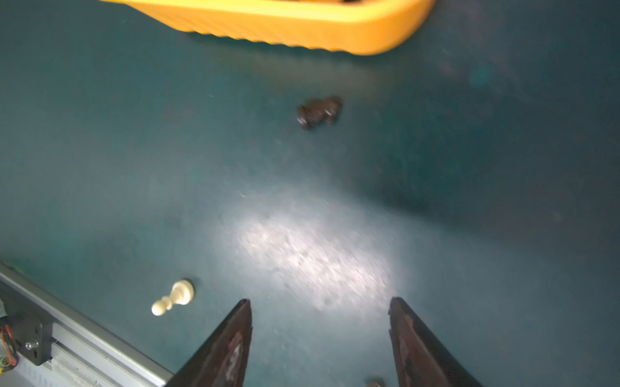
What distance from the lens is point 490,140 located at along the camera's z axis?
14.3 centimetres

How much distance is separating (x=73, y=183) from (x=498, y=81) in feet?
1.375

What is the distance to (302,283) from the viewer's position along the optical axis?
0.188 m

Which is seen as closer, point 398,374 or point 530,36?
point 398,374

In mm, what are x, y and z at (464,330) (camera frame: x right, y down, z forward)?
(110, 95, 158)

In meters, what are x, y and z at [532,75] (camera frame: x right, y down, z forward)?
(0.136, -0.067, 0.134)

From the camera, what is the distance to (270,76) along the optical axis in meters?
0.178

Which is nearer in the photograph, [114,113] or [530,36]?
[530,36]

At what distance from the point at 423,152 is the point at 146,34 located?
267mm

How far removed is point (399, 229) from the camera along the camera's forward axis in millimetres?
163

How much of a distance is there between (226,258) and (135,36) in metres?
0.218

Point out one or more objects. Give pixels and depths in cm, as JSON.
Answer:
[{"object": "yellow storage box", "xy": [301, 30], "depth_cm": 12.6}]

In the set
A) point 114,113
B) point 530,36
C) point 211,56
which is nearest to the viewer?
point 530,36

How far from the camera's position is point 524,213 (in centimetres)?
14.2

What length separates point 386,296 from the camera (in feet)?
0.559

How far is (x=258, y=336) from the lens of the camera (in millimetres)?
206

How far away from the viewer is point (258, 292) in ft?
0.659

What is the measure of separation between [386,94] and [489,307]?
6.23 inches
